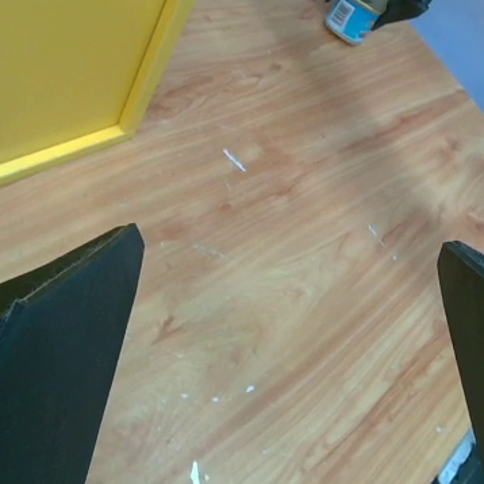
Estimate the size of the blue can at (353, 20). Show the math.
Real size ≈ 5.0 cm
Edges: (332, 5), (368, 31)
Apparent size = √((368 − 332)² + (31 − 5)²) = 44 px
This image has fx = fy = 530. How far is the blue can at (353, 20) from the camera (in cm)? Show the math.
Depth = focal length × real size ÷ apparent size = 530 × 5.0 ÷ 44 = 60.2 cm
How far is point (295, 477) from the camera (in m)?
0.347
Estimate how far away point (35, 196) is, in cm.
35.9
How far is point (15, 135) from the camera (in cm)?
32.7
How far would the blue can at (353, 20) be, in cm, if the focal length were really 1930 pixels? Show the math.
Depth = focal length × real size ÷ apparent size = 1930 × 5.0 ÷ 44 = 219.3 cm
